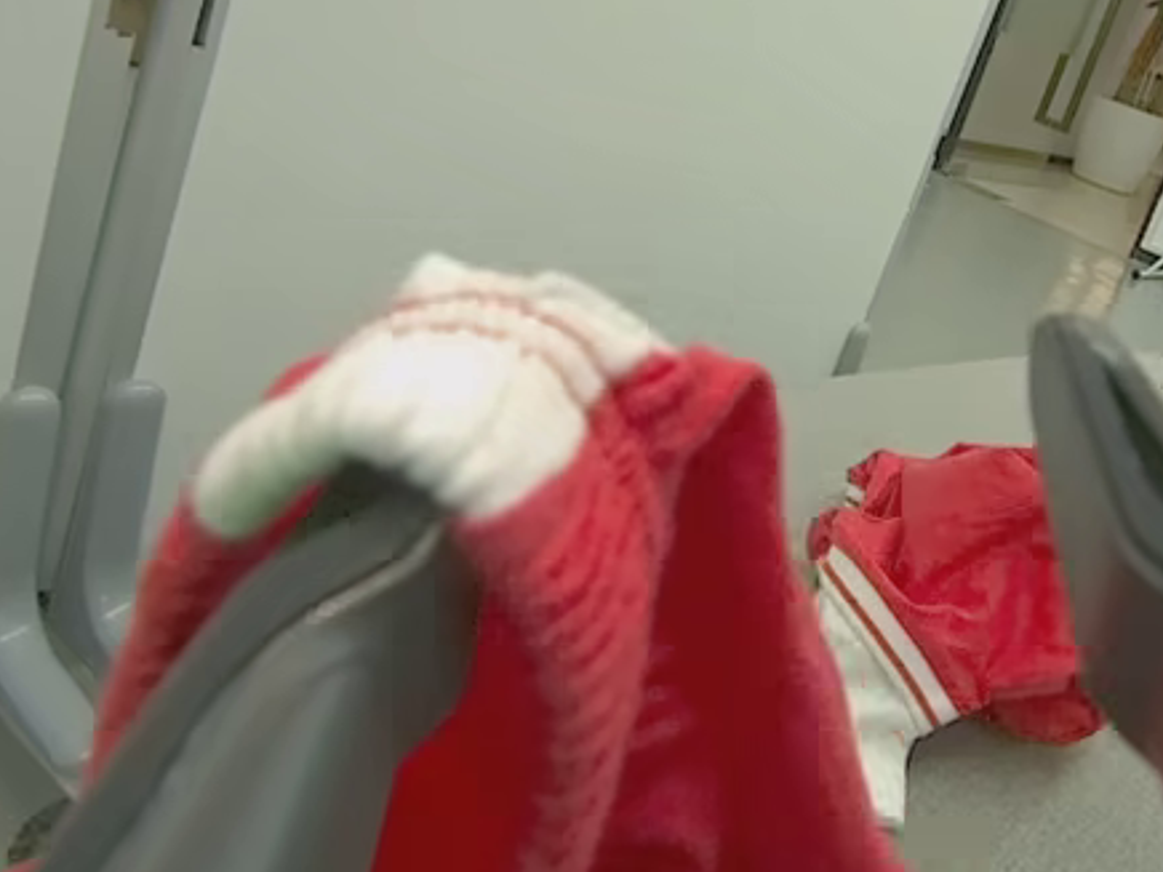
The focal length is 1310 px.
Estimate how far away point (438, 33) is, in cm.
91.5
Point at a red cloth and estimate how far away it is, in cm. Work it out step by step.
Pixel: (940, 529)
Opposite edges: (911, 457), (975, 713)
Span in the image = sqrt((975 - 911)^2 + (713 - 457)^2) = 264 px
Actual span: about 11.1 cm
Depth = focal length * actual span / span in the image = 1310 * 11.1 / 264 = 55.1 cm
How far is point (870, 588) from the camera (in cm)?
52.5
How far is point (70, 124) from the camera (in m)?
0.744
